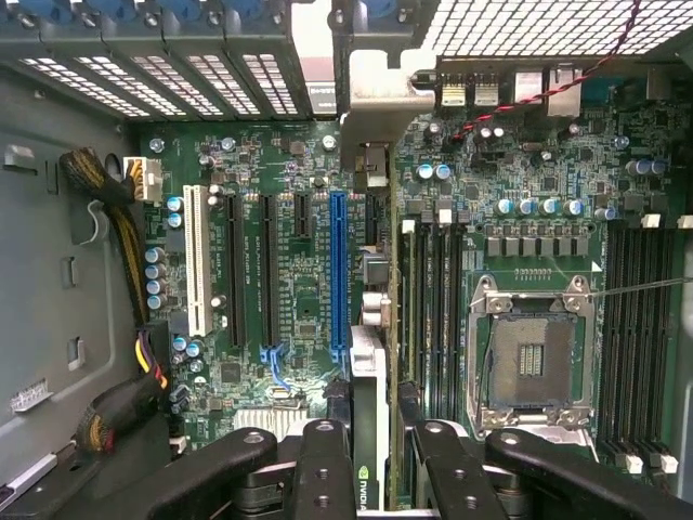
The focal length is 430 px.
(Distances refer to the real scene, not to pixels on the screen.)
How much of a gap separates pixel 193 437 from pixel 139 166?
0.536ft

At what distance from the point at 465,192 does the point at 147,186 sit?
0.580 feet

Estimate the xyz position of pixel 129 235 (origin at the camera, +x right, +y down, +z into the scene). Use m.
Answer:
(-0.119, -0.016, 0.234)

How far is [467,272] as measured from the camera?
0.828 feet

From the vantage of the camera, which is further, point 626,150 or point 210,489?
point 626,150

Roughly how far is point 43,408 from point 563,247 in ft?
0.89

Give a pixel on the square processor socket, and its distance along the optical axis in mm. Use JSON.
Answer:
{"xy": [531, 359], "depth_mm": 256}

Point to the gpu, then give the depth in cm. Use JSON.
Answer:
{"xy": [368, 369], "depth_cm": 13.7}

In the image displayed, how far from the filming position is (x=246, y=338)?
0.26 m

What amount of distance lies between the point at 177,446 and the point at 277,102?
20.8cm

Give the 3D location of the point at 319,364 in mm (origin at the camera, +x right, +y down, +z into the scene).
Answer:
(-15, 60, 257)

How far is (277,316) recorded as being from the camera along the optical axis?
9.87 inches

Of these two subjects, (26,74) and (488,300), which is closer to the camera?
(26,74)

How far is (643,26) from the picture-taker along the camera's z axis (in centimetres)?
17.6

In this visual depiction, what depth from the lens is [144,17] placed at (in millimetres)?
136

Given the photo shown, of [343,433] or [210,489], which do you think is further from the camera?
[343,433]

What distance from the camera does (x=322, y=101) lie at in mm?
211

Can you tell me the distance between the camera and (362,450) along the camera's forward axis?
0.429ft

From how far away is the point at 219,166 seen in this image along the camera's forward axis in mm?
247
